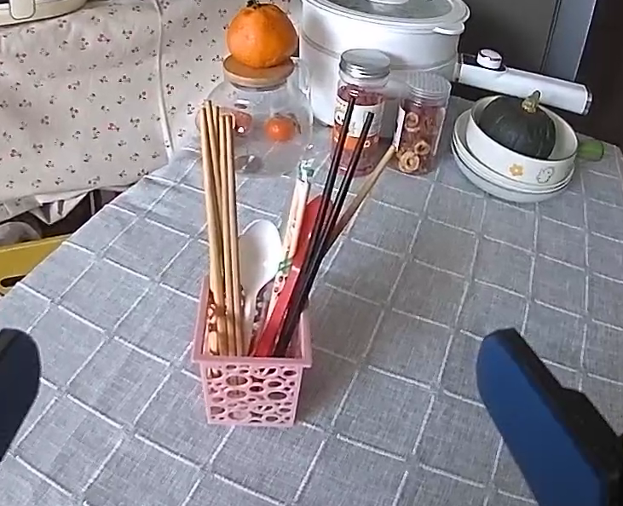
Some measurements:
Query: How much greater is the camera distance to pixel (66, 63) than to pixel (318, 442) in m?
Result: 0.245 m
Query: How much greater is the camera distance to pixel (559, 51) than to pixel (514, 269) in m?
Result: 0.258 m
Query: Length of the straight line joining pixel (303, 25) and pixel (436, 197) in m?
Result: 0.280 m
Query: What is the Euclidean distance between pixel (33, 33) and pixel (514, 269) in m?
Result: 0.672 m
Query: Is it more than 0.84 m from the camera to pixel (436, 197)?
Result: No
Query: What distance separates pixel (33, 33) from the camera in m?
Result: 0.589 m
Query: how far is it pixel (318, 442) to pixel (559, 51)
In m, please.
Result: 0.772 m
